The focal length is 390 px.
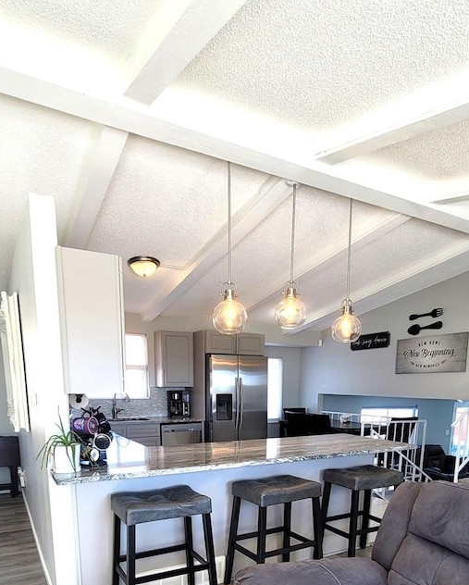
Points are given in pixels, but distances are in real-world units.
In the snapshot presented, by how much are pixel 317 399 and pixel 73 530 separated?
18.4ft

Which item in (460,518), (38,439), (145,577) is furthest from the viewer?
(38,439)

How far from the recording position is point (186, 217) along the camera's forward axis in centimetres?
351

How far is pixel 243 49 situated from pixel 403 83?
2.82 ft

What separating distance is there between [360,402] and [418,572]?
5.77m

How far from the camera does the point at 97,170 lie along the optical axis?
2.65m

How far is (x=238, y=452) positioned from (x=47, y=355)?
1429 mm

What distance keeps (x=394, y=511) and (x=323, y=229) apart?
2887 mm

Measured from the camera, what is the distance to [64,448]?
2157mm

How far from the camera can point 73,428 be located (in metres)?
2.37

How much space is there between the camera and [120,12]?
169 centimetres

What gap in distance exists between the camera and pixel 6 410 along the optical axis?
483 centimetres

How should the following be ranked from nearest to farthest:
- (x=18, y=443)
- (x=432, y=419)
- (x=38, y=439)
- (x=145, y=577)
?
(x=145, y=577) → (x=38, y=439) → (x=18, y=443) → (x=432, y=419)

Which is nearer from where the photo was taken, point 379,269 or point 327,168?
point 327,168

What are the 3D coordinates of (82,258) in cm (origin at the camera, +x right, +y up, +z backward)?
(-93, 20, -240)

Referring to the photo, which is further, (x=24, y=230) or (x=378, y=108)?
(x=24, y=230)

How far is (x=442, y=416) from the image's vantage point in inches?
273

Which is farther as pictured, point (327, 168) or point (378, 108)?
point (327, 168)

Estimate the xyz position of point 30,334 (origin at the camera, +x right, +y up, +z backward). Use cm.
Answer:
(-140, -29, -269)

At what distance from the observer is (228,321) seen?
2.92 meters

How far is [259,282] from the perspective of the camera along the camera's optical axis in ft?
16.5

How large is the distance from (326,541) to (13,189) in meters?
3.59

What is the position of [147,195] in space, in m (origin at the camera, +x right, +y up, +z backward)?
(-0.70, 0.77, -3.17)
